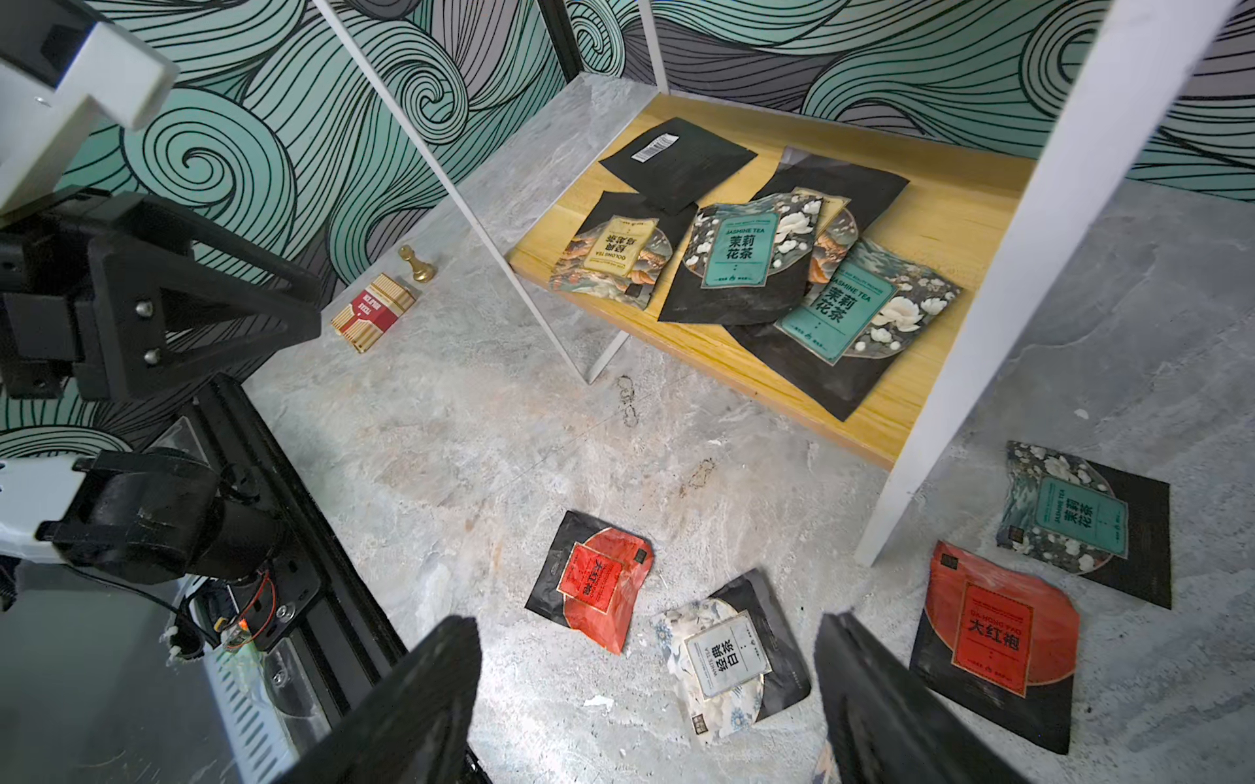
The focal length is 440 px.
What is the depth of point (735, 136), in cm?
30.7
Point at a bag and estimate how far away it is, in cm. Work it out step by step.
Position in the image: (599, 562)
Opposite edges: (545, 560), (634, 598)
Apparent size = √((634 − 545)² + (598 − 560)²) = 97 px
Physical size ≈ 8.0 cm
Depth = focal length × physical size / apparent size = 440 × 8.0 / 97 = 36.3 cm
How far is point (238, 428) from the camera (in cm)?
53.9
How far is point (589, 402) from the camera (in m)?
0.43
